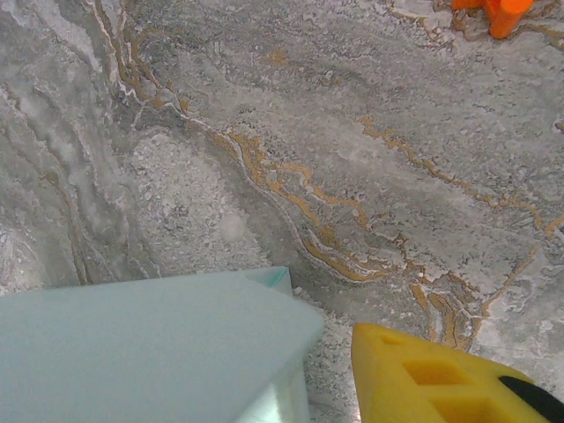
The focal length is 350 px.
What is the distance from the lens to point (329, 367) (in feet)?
0.457

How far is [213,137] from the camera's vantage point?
154mm

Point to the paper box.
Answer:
(149,345)

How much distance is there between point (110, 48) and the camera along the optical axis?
17.2cm

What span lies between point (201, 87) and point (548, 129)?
5.31 inches

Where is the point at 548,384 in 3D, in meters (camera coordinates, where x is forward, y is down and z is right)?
(0.114, 0.058, 0.089)

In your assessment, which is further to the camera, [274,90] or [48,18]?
[48,18]

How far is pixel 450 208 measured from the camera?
12.3 centimetres

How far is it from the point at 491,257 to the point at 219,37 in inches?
5.54

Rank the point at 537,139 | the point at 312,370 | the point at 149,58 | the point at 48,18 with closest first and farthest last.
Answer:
1. the point at 537,139
2. the point at 312,370
3. the point at 149,58
4. the point at 48,18

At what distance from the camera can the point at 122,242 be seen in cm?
17.3

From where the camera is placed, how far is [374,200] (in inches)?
5.18

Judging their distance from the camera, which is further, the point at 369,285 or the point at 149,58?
the point at 149,58

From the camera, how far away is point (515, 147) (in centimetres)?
11.5

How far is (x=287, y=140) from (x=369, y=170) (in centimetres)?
3.6

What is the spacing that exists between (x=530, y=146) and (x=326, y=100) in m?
0.073

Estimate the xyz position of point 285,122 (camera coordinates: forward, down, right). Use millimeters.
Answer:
(142, -37, 1)

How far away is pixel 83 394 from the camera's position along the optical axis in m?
0.061
